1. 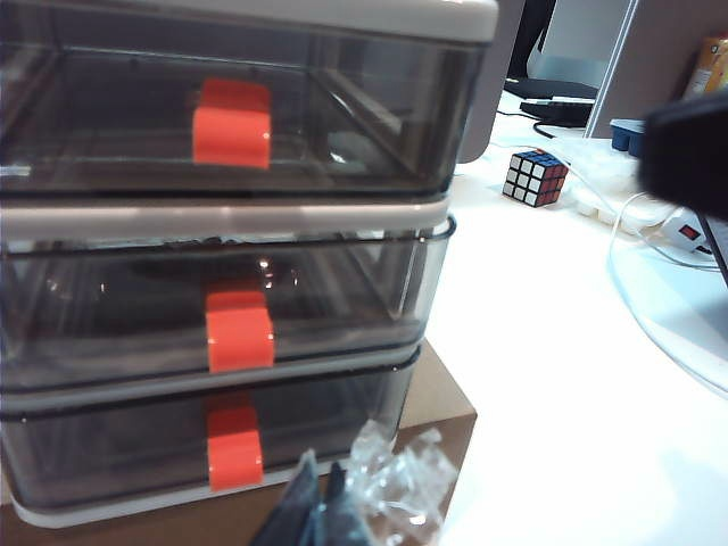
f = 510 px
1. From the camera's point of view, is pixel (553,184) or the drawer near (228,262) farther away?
pixel (553,184)
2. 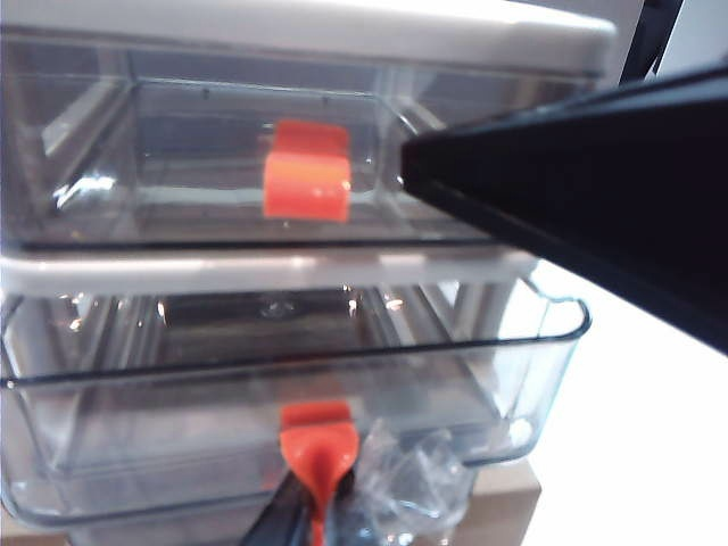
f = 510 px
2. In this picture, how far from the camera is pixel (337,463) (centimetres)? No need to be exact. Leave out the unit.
10
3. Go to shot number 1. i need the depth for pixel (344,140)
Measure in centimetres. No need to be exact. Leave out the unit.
14
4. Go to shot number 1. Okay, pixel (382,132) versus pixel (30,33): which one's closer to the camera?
pixel (30,33)
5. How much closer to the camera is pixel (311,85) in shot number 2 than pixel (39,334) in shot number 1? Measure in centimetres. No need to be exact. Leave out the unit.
4
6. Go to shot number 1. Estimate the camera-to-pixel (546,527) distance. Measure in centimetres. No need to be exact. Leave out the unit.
29
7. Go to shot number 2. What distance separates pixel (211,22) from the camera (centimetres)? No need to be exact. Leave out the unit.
9
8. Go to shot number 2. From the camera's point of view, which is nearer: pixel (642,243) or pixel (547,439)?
pixel (642,243)
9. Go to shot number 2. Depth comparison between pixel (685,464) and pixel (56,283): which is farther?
pixel (685,464)
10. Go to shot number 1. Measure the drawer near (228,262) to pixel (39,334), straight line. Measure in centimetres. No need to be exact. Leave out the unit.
5
